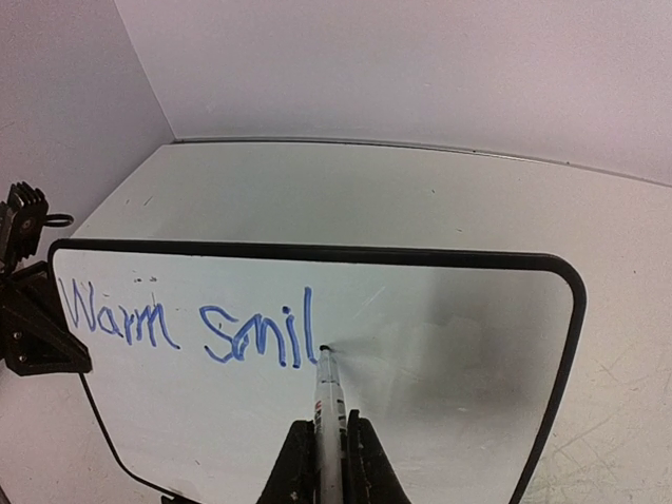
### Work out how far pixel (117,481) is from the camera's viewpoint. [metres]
0.262 m.

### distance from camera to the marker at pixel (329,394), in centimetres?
10.8 cm.

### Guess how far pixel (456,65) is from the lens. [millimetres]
452 mm.

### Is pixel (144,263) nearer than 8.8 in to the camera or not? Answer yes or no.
Yes.

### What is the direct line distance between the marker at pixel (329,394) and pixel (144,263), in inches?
4.7 in.

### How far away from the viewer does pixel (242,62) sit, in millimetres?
586 mm.

